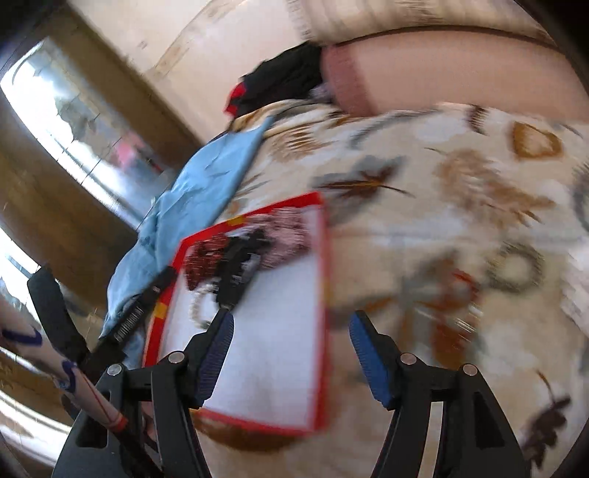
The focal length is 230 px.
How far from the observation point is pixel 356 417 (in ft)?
0.460

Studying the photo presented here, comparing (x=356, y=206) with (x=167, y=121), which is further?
(x=167, y=121)

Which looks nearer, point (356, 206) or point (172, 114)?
point (356, 206)

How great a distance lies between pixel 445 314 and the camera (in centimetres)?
15.3

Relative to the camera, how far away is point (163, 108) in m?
0.853

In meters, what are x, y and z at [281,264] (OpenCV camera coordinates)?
(-0.011, 0.013, 0.264)

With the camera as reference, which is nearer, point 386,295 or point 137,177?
point 386,295

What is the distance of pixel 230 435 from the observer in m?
0.169

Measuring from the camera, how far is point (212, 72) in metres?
0.722

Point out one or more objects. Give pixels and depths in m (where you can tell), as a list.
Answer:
- tray [324, 265]: 0.214 m
- ring-shaped bracelet [515, 268]

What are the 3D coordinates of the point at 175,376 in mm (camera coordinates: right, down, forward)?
(-40, 43, 63)

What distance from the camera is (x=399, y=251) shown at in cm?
20.5

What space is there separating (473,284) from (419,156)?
0.198 meters

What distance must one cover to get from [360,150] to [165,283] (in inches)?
13.21

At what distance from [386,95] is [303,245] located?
0.401 m

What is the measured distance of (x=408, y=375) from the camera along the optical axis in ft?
0.207

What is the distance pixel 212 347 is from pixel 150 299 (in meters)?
0.102

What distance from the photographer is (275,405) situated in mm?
174
